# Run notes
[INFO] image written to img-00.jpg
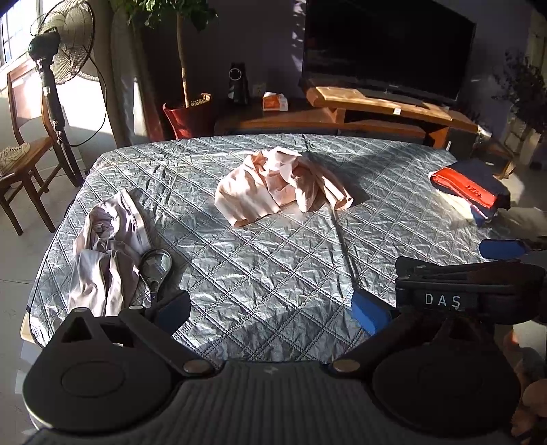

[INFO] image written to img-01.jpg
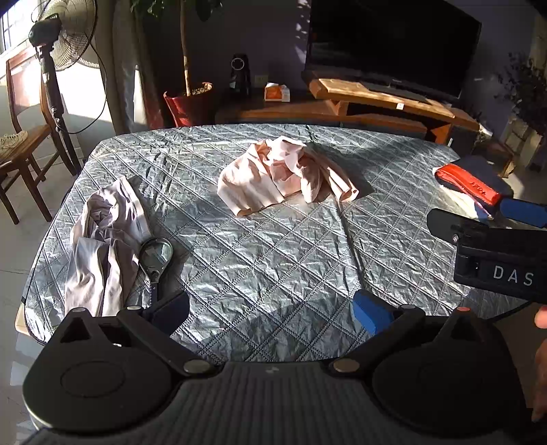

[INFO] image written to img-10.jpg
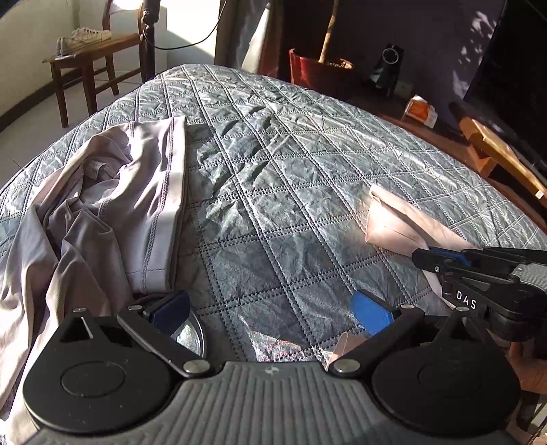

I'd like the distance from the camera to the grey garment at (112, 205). about 14.5 cm
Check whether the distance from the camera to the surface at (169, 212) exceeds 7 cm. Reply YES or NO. YES
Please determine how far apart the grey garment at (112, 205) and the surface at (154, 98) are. about 20.3 cm
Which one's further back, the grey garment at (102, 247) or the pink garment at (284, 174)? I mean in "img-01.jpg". the pink garment
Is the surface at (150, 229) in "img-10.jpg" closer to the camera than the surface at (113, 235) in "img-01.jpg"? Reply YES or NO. YES
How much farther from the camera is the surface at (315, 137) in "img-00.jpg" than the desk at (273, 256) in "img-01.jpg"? 26.1 cm
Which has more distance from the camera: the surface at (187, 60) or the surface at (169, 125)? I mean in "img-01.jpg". the surface at (169, 125)
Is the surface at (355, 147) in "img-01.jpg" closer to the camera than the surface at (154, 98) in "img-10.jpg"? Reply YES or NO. NO
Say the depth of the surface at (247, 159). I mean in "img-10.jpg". about 21.5 cm
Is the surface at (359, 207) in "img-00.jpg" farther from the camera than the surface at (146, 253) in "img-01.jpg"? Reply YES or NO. YES
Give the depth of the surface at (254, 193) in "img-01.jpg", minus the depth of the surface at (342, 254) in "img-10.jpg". 23.4 cm
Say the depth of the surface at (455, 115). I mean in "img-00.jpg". about 91.1 cm
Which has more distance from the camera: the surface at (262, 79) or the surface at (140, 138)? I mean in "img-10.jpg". the surface at (262, 79)
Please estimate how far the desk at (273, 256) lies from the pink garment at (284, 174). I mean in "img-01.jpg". about 15.6 cm
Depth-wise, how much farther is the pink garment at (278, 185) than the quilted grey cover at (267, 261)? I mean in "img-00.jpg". about 8.5 cm
